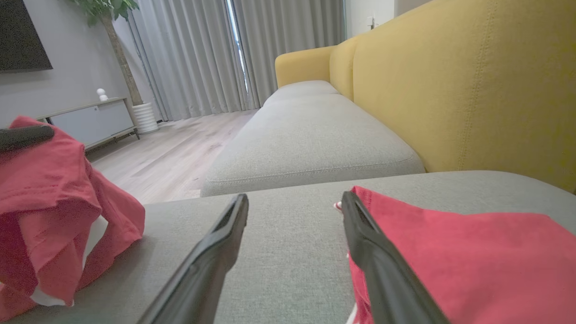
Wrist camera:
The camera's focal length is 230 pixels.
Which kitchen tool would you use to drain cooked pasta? A colander
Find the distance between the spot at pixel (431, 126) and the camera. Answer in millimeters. Approx. 538 millimeters
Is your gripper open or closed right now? Open
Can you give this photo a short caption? Red fabric on a living room sofa
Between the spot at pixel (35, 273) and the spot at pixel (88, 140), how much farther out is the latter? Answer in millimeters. Approx. 1963 millimeters
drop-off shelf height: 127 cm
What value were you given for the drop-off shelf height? 127 cm
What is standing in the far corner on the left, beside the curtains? A tall potted plant
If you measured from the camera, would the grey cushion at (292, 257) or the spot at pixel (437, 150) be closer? The grey cushion at (292, 257)
